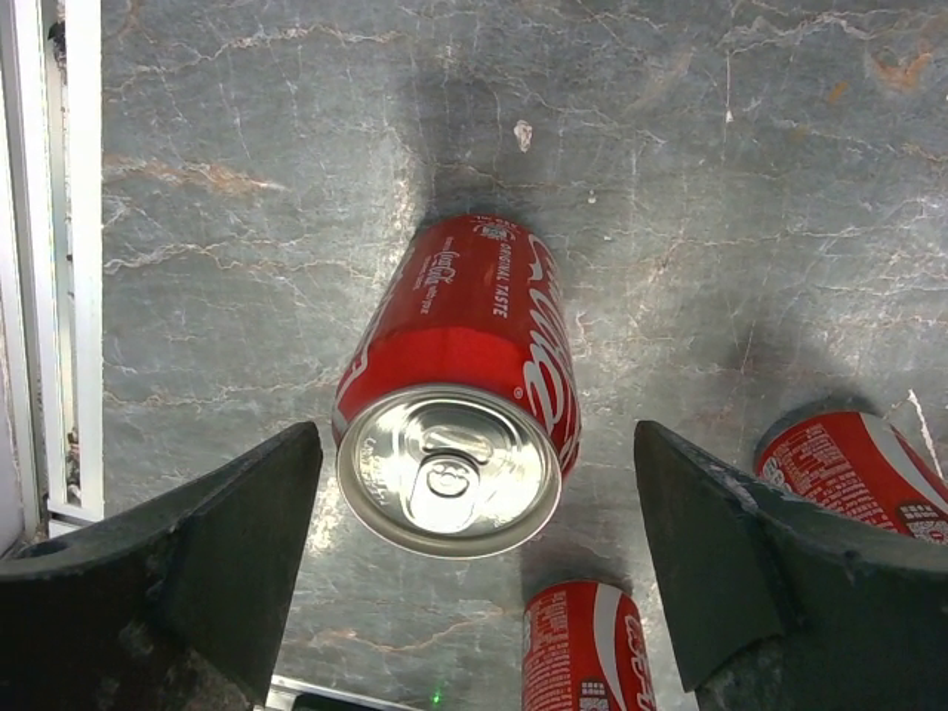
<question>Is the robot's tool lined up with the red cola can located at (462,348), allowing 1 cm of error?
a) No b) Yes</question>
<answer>a)</answer>
